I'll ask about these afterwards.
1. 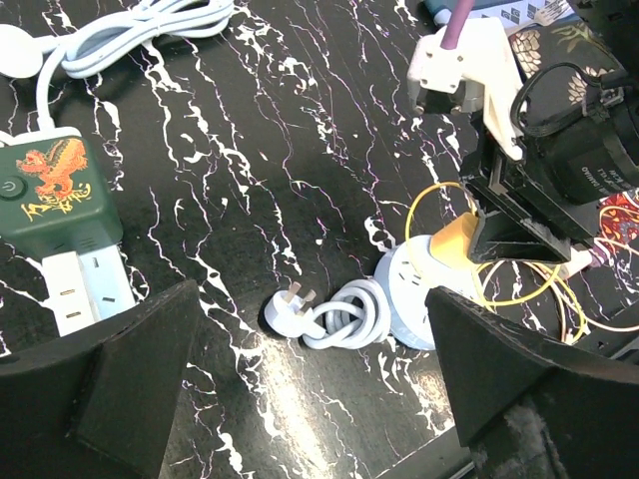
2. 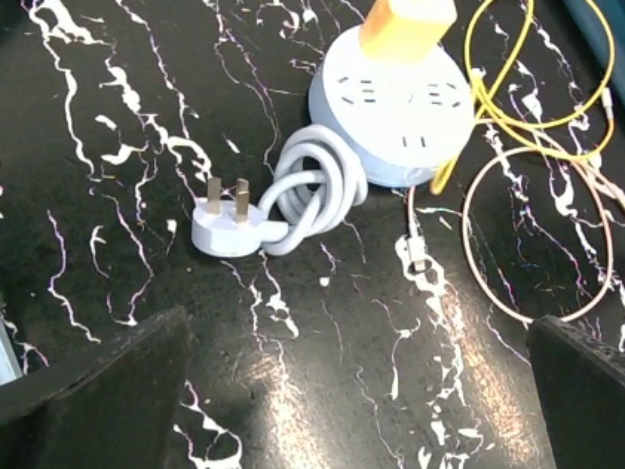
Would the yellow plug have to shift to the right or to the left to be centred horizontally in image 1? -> left
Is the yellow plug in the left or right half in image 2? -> right
